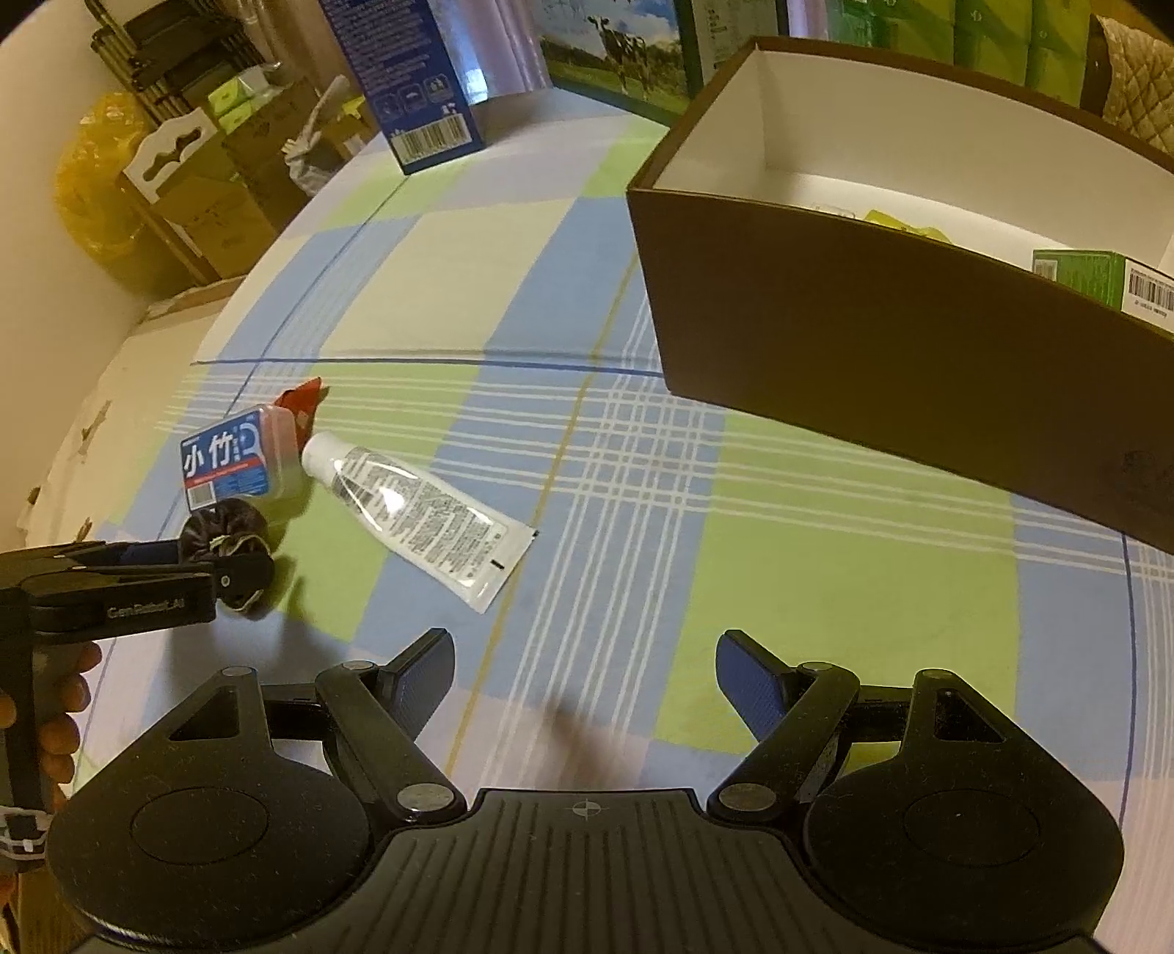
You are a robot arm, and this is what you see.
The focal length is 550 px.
Does nudging the dark brown velvet scrunchie toward the left edge of the picture mean closing in on the white tube sideways? Answer: no
Does nudging the dark brown velvet scrunchie toward the right edge of the picture mean closing in on the white tube sideways? Answer: yes
Suppose the robot wants the blue floss-pick case at 235,458 dead centre in its view. Should it rotate the camera left or right? Answer: left
